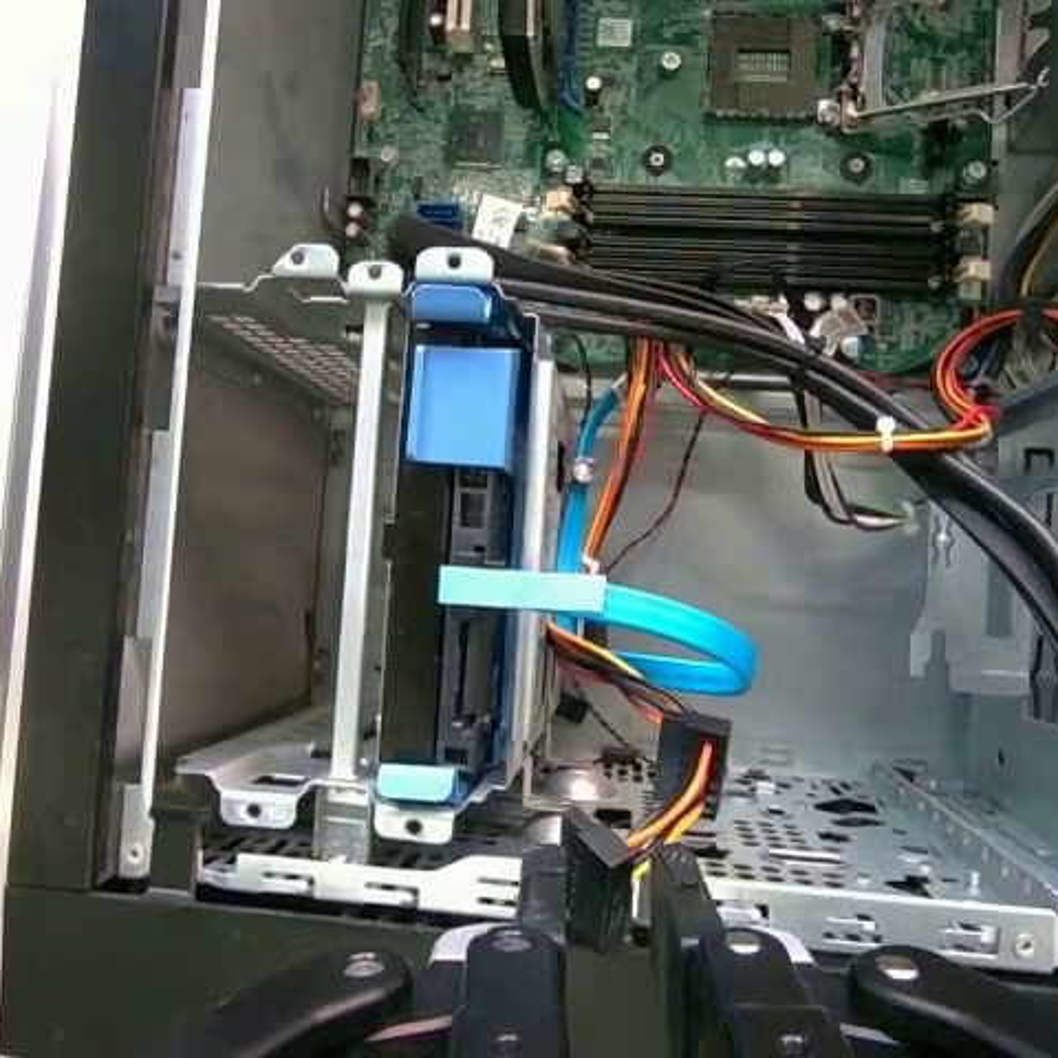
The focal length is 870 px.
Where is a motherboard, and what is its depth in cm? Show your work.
Position in the image: (776, 133)
Edge pixels: (353, 170), (989, 188)
Size in the image = √((989 - 353)² + (188 - 170)²) = 636 px
True size ≈ 24.1 cm
Depth = focal length × true size / size in the image = 870 × 24.1 / 636 = 33.0 cm
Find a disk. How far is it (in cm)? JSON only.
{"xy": [422, 530], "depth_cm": 19.6}
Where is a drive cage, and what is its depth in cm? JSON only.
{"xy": [355, 549], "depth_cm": 19.6}
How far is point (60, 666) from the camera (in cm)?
18.0
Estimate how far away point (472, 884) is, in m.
0.18
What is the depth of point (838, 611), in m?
0.34
